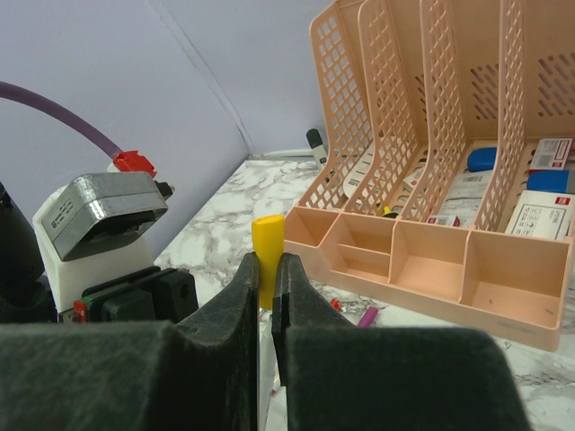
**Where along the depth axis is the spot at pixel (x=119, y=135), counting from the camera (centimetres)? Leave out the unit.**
70.0

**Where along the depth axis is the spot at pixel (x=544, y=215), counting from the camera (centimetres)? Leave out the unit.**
39.0

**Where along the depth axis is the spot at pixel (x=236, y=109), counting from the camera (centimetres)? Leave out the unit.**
86.0

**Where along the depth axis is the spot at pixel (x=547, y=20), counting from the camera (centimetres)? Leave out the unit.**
40.5

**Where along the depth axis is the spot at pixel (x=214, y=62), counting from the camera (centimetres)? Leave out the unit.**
78.0

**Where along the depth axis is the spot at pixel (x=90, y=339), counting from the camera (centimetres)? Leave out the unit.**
3.3

